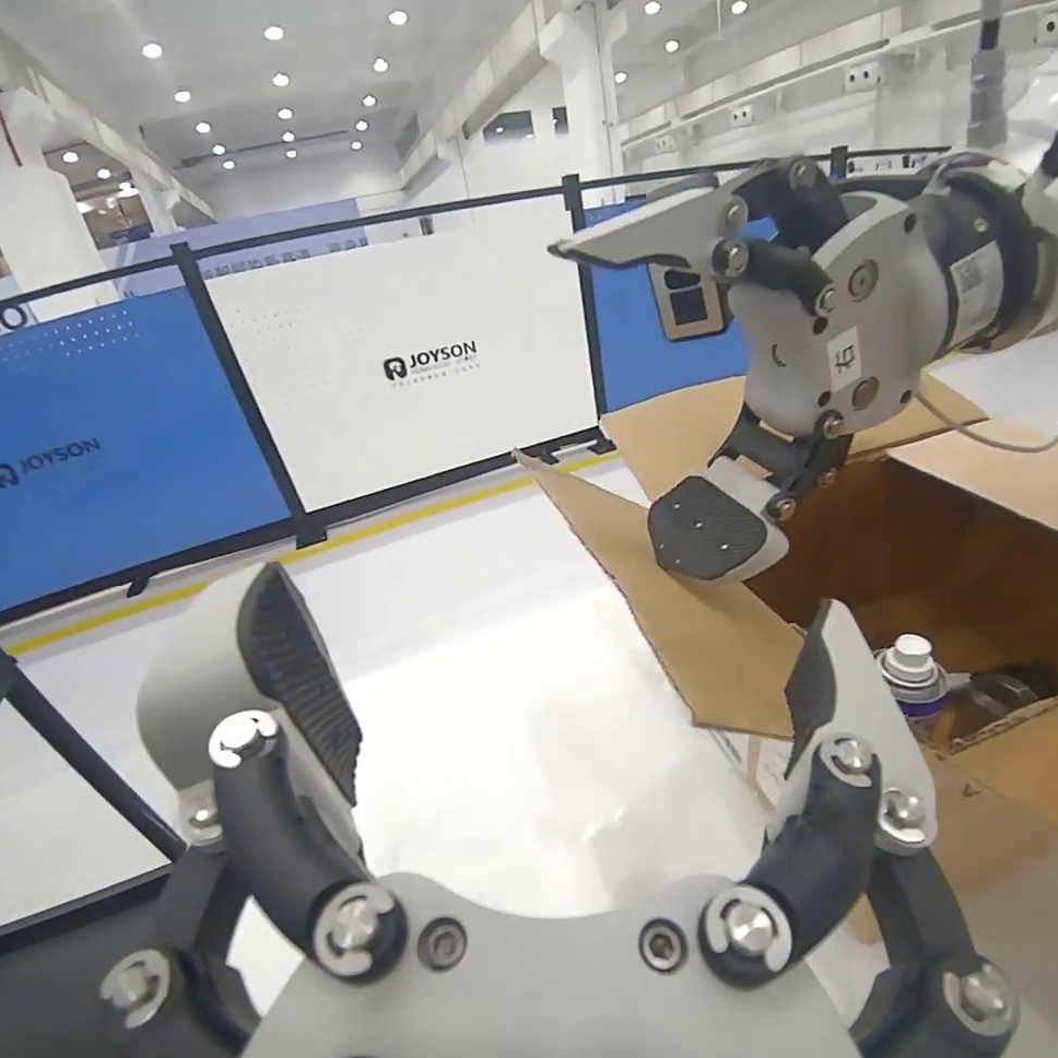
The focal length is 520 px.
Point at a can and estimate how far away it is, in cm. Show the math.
Position in the image: (908, 657)
Endpoints: (896, 639), (935, 717)
Size in the image = √((935 − 896)² + (717 − 639)²) = 87 px
Real size ≈ 4.8 cm
Distance from the camera = focal length × real size ÷ size in the image = 520 × 4.8 ÷ 87 = 28.7 cm
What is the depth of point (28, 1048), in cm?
47.9
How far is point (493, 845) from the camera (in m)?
0.358
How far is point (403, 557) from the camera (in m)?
2.122
